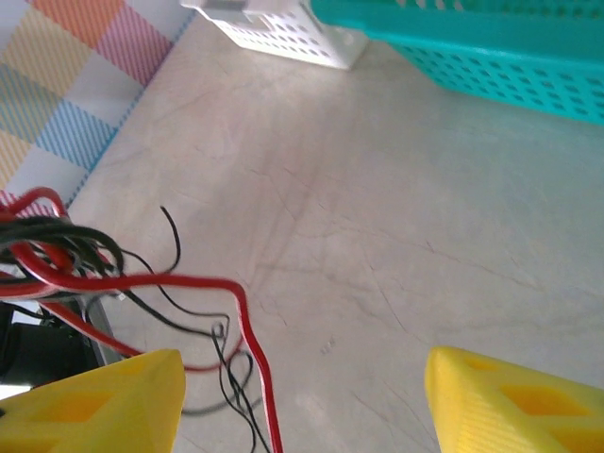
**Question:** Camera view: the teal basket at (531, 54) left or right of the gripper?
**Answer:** Right.

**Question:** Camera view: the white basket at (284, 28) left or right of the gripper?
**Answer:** Left.

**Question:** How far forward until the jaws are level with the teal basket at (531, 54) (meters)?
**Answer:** 0.066m.

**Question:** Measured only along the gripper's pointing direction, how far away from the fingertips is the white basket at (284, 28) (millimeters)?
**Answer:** 273mm.

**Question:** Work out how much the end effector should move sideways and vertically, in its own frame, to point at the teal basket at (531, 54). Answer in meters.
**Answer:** 0.075m right, then 0.070m up.

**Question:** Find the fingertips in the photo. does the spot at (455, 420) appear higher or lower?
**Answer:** Lower.

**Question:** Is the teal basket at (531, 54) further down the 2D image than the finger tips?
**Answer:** No.

